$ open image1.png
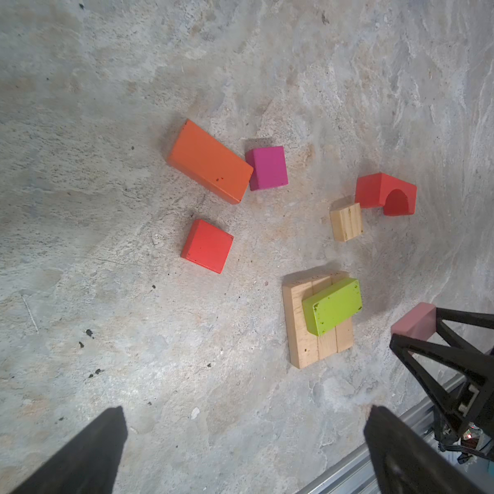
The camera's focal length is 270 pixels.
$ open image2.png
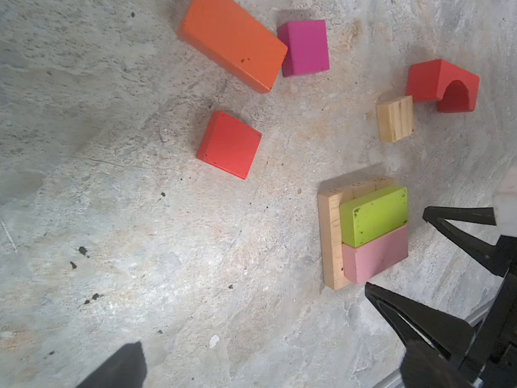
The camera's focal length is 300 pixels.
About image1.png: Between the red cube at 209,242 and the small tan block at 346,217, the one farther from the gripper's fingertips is the small tan block.
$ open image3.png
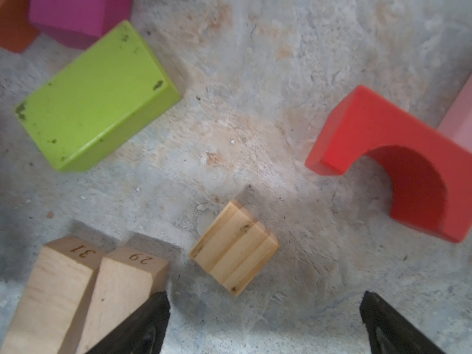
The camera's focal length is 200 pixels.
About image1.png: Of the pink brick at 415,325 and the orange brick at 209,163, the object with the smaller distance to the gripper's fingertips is the orange brick.
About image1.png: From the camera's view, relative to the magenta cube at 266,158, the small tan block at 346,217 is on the right.
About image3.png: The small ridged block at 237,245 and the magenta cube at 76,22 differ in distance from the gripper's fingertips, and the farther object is the magenta cube.
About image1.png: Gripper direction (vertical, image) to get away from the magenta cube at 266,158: down.
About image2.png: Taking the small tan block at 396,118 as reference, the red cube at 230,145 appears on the left side in the photo.
